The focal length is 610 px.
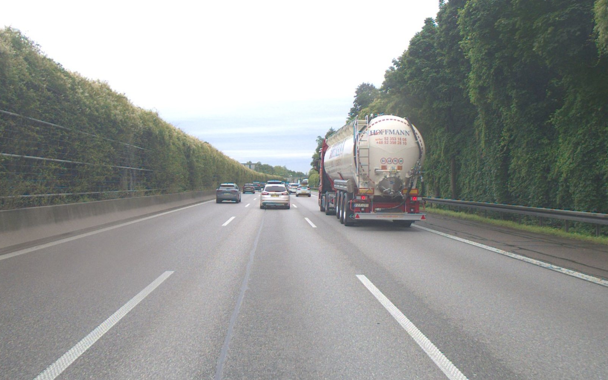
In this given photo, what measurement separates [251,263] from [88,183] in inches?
421

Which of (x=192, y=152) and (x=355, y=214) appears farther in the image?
(x=192, y=152)

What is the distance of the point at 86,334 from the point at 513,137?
2624 centimetres

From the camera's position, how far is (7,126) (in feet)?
48.2

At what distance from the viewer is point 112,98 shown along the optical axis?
24002 millimetres

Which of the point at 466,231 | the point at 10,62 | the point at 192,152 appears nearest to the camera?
the point at 10,62

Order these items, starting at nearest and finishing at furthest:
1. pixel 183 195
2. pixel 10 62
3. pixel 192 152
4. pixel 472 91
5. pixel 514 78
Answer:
pixel 10 62
pixel 514 78
pixel 472 91
pixel 183 195
pixel 192 152

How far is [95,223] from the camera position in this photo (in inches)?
765

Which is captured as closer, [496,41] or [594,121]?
[594,121]

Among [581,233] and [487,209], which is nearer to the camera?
[581,233]

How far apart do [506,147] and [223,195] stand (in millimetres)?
23294

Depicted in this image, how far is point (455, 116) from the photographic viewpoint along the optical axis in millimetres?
39143

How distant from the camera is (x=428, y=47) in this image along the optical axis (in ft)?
118

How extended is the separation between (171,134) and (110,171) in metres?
11.7

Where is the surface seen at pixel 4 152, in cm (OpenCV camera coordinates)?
(-742, -88, 1490)

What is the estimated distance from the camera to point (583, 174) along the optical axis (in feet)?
70.8

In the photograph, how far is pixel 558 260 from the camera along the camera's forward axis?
12.8 metres

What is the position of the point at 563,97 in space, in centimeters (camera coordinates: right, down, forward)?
(1066, -365, 2519)

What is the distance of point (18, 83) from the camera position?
47.8 ft

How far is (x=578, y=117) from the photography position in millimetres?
21627

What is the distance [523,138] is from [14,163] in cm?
2161

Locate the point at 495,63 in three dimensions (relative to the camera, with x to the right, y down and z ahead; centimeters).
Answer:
(768, -487, 2462)

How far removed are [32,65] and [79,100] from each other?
10.2 ft
